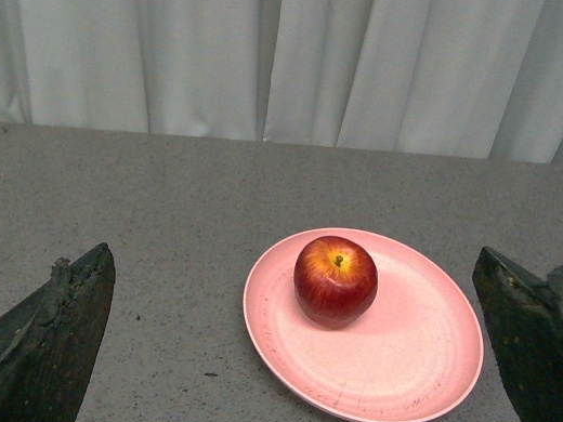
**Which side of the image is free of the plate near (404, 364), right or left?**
left

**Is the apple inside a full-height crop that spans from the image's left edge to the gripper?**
no

